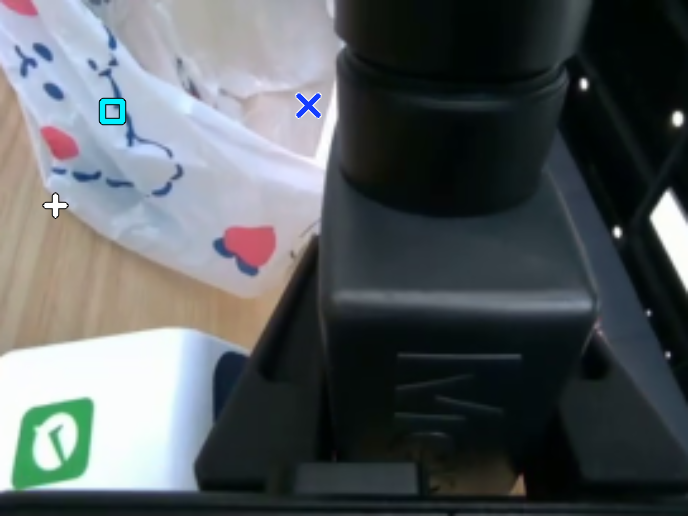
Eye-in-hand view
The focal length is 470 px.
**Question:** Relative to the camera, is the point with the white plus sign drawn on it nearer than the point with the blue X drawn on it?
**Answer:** Yes.

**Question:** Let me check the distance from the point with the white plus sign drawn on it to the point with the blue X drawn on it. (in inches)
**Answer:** 10.4

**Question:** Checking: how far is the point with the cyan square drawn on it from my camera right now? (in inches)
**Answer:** 6.2

